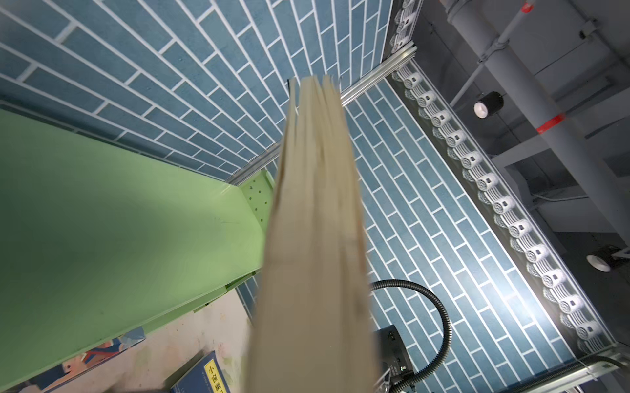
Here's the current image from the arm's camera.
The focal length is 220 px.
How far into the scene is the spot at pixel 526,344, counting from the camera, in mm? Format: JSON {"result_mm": 657}
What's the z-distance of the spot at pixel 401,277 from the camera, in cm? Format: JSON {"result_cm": 73.6}
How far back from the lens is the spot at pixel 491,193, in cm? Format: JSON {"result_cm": 68.2}
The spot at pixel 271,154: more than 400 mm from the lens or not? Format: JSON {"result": true}
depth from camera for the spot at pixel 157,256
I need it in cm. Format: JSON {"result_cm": 24.0}
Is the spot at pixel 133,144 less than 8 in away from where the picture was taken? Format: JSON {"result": false}
